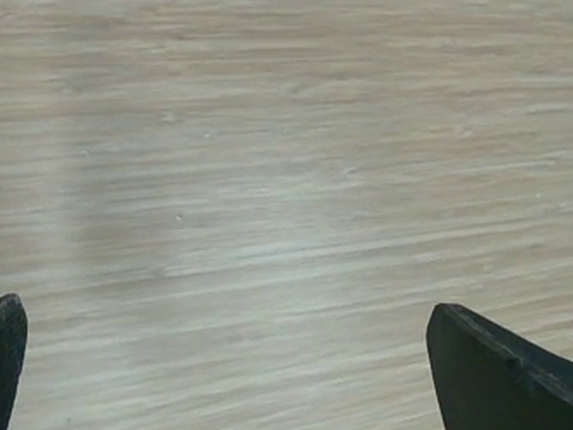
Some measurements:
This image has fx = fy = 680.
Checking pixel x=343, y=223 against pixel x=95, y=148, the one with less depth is pixel x=95, y=148.
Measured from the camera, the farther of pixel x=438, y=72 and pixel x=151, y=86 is pixel x=438, y=72.
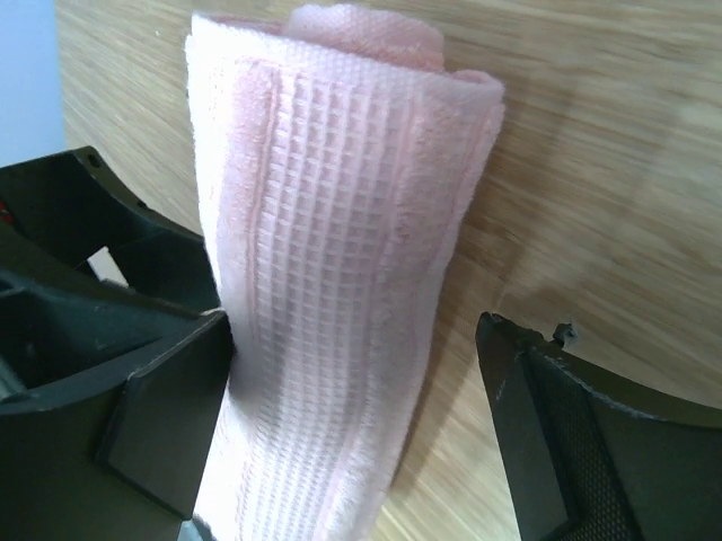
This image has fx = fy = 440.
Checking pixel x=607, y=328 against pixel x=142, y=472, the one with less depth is pixel x=142, y=472.
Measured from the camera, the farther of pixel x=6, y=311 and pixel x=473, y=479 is pixel x=473, y=479.
